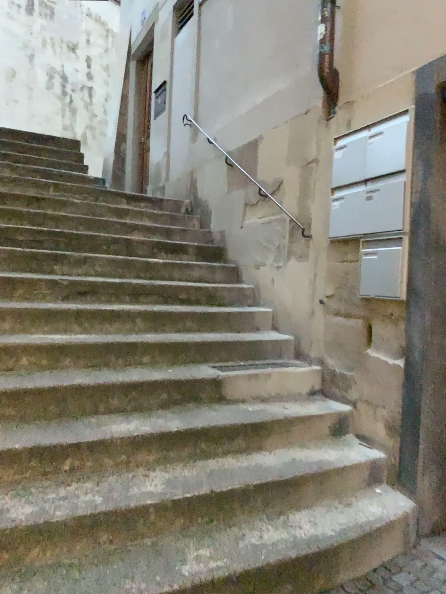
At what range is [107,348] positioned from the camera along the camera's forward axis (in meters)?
2.76

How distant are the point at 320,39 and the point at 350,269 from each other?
1.53 metres

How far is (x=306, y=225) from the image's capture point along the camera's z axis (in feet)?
10.8

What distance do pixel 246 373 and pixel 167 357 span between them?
18.1 inches

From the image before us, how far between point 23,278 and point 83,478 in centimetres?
164

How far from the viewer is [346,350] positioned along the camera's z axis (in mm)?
2908

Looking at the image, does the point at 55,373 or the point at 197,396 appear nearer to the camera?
the point at 55,373

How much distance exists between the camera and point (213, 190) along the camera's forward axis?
4703 millimetres

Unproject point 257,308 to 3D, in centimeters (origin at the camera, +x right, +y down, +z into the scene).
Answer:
(26, 13, 363)

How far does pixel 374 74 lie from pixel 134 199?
9.28ft

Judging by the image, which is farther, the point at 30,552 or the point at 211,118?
the point at 211,118

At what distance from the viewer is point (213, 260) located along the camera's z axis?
13.9 ft

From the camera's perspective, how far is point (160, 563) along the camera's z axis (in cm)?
174

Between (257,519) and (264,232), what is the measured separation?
7.34ft

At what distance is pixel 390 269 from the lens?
257 cm

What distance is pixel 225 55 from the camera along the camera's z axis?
4.66m

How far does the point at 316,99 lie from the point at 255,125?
84 centimetres

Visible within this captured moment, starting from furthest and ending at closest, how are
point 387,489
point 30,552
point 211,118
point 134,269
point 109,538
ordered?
point 211,118
point 134,269
point 387,489
point 109,538
point 30,552

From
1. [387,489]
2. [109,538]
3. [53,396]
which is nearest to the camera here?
[109,538]

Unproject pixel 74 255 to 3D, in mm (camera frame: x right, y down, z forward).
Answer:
(-1098, -262, 3691)

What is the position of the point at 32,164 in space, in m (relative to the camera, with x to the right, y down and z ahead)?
(-1.86, -1.23, 4.86)

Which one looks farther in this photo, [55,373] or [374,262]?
[374,262]

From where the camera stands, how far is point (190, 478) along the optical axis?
6.81 feet
